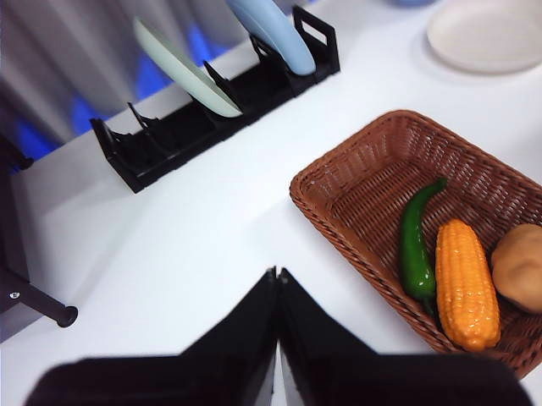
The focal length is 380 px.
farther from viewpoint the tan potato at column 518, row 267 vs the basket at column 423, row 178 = basket
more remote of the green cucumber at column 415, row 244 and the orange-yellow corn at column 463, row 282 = green cucumber
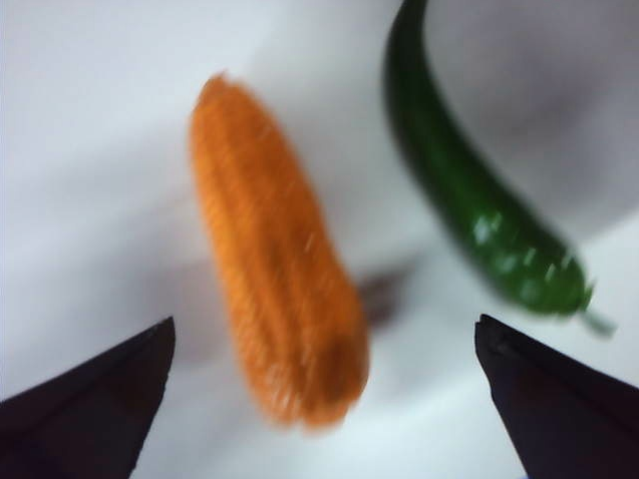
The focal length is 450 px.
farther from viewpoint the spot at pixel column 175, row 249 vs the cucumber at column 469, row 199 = spot at pixel column 175, row 249
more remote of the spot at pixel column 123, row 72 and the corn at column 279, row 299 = spot at pixel column 123, row 72
